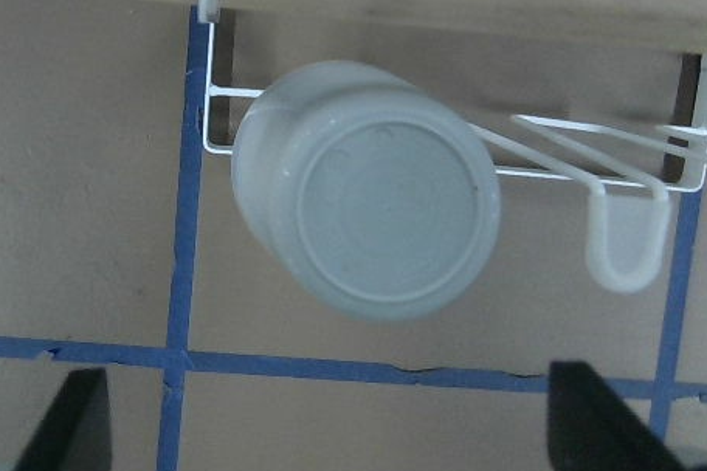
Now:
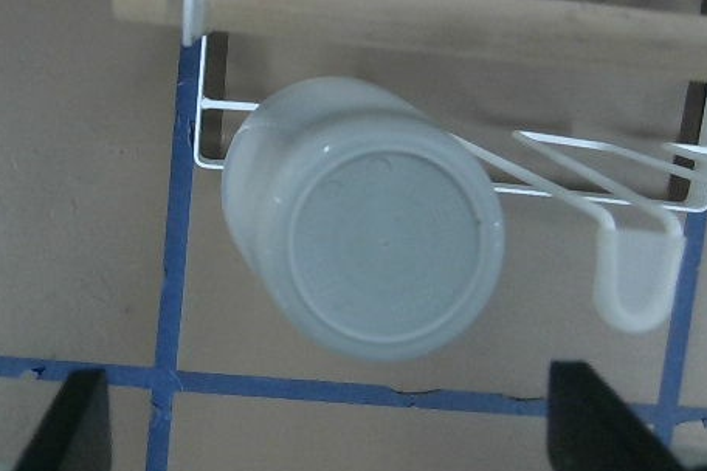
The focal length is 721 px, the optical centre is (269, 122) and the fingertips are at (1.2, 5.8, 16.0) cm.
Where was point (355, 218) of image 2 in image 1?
[359, 186]
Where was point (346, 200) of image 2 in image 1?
[351, 169]
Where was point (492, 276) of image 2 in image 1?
[489, 241]
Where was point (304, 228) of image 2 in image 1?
[312, 196]
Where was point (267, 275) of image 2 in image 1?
[278, 244]
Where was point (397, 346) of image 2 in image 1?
[401, 305]
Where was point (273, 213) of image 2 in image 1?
[282, 185]
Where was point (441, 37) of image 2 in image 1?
[439, 12]
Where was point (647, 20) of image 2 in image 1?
out of view
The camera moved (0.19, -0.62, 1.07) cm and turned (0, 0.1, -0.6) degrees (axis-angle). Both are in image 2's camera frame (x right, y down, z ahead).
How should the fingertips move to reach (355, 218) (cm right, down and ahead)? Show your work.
In image 1: (359, 186)
Lens distortion: small
Corrected for the turn = (359, 186) rotated by (0, -0.1, 0.6) degrees = (357, 187)
Disparity in y = 187 - 218 = -31 px
Pixels from centre = 187 - 122 = 65 px
Depth = (focal length × move down - pixels from centre × move ahead) / disparity = (721 × (-0.62) - 65 × 1.07) / (-31) = (-447.02 - 69.55) / (-31) = -516.57 / (-31) = 16.7 cm
Right of the camera = (x - centre x) × depth / focal length = (355 - 269) × 16.7 / 721 = 2.0 cm
Down from the camera = (y - centre y) × depth / focal length = (218 - 122) × 16.7 / 721 = 2.2 cm
Offset = (right, down, depth) - fingertips = (2.0, 2.2, 16.7) - (1.2, 5.8, 16.0) = (0.8, -3.6, 0.7) cm
Between the fingers? no
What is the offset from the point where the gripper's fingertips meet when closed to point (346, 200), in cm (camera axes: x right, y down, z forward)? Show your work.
In image 1: (351, 169)
Lens distortion: small
Corrected for the turn = (351, 169) rotated by (0, -0.1, 0.6) degrees = (349, 170)
Disparity in y = 170 - 200 = -30 px
Pixels from centre = 170 - 122 = 48 px
Depth = (focal length × move down - pixels from centre × move ahead) / disparity = (721 × (-0.62) - 48 × 1.07) / (-30) = (-447.02 - 51.36) / (-30) = -498.38 / (-30) = 16.6 cm
Right of the camera = (x - centre x) × depth / focal length = (346 - 269) × 16.6 / 721 = 1.8 cm
Down from the camera = (y - centre y) × depth / focal length = (200 - 122) × 16.6 / 721 = 1.8 cm
Offset = (right, down, depth) - fingertips = (1.8, 1.8, 16.6) - (1.2, 5.8, 16.0) = (0.6, -4.0, 0.6) cm
Between the fingers? no
